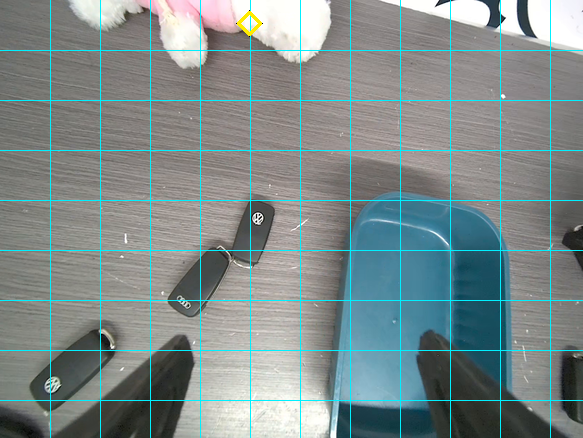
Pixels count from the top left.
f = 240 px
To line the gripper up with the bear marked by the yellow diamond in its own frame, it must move 13.9 cm up.
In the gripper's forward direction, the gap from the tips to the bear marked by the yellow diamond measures 26.4 cm.
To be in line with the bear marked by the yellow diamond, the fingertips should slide 5.7 cm left.
